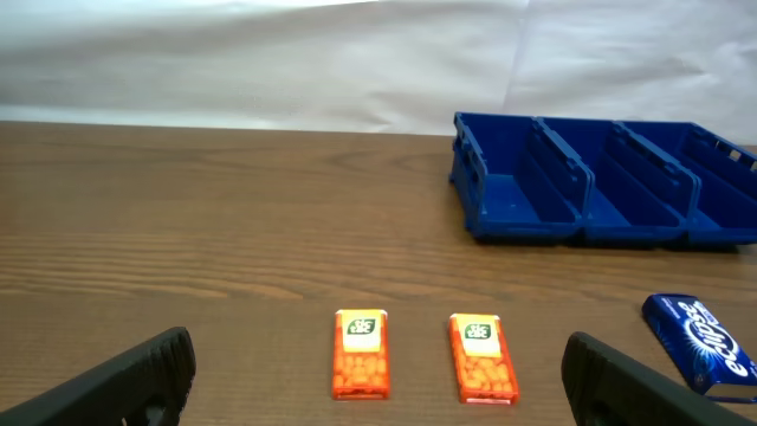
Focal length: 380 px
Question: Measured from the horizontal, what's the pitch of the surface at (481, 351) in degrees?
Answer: 2°

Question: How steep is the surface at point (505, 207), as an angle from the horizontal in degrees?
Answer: 1°

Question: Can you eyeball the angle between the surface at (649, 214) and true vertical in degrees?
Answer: 2°

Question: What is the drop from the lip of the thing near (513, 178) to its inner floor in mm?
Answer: 80 millimetres

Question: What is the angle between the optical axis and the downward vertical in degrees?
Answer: 55°

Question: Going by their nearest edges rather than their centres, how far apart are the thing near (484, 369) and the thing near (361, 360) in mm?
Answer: 45 millimetres

